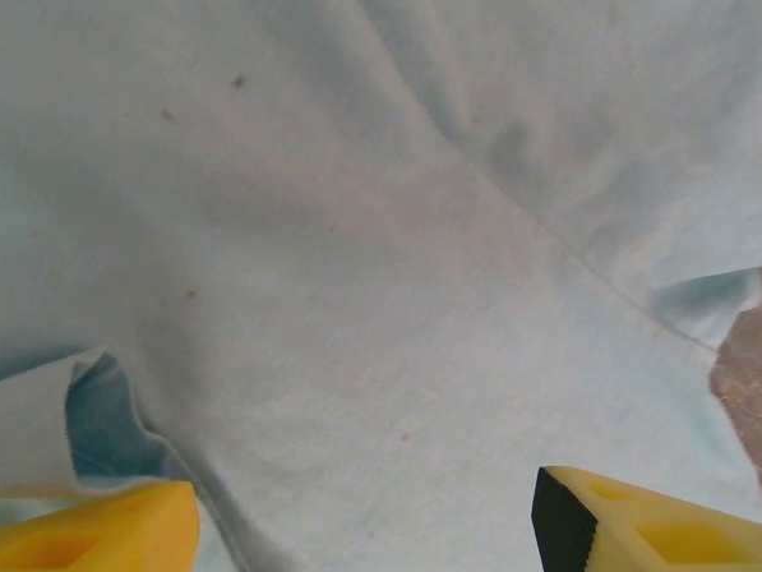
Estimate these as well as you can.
Moving straight along its axis, the tool tip reaches the level of the cloth at (398, 255) after 4.6 centimeters.
The vertical component of the cloth at (398, 255)'s offset from the gripper axis, in the wrist image, is 3.0 centimeters up.
To be in line with the cloth at (398, 255), the fingertips should slide 0.8 centimeters to the right.
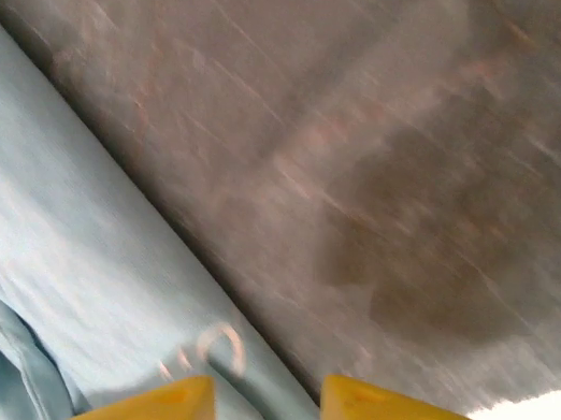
Moving straight along its axis, the tool tip reaches the level of the blue cloth at (30, 213) after 4.3 centimeters.
The vertical component of the blue cloth at (30, 213)'s offset from the gripper axis, in the wrist image, is 2.6 centimeters up.
To be in line with the blue cloth at (30, 213), the fingertips should slide 6.9 centimeters to the left.
